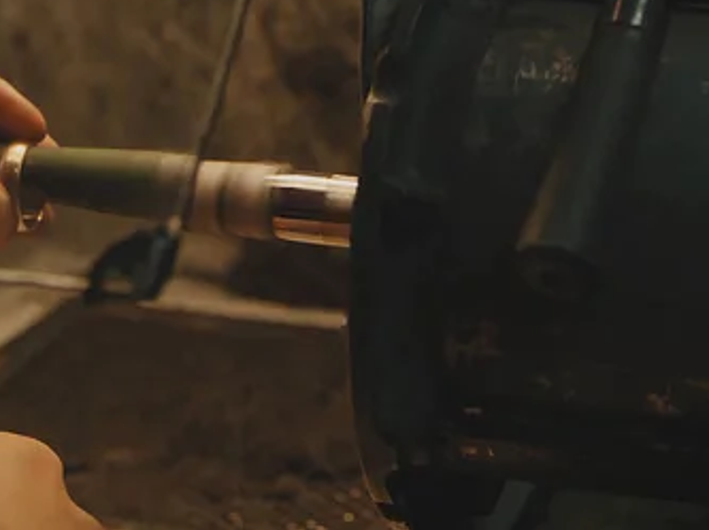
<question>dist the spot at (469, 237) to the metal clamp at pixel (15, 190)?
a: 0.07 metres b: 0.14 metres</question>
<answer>b: 0.14 metres</answer>
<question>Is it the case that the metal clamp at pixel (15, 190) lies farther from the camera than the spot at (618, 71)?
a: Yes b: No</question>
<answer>a: Yes</answer>
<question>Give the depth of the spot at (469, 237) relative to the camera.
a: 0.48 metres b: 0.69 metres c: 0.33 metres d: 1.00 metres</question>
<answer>a: 0.48 metres</answer>
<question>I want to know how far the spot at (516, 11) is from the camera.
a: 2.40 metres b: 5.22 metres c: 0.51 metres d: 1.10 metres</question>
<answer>c: 0.51 metres</answer>
